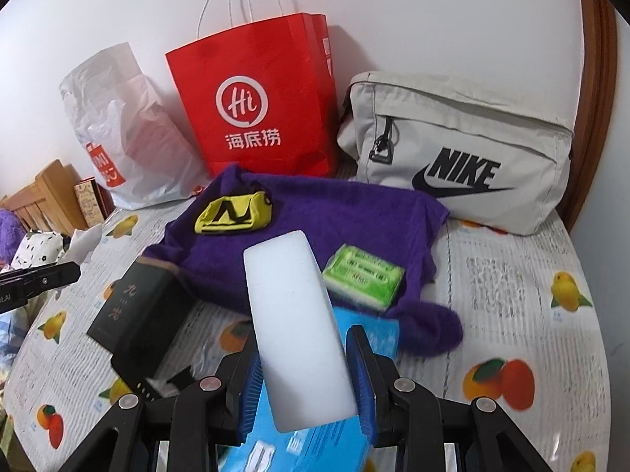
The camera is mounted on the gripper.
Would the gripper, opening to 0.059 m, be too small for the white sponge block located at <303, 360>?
No.
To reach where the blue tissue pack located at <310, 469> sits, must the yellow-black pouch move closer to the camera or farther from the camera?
Closer.
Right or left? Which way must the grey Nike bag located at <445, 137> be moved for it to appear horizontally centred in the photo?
Left.
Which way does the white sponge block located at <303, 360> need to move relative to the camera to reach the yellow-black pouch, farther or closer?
Farther.
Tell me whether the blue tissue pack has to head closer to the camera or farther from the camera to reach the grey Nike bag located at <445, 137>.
Farther.
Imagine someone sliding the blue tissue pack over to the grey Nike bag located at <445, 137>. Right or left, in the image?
Right.
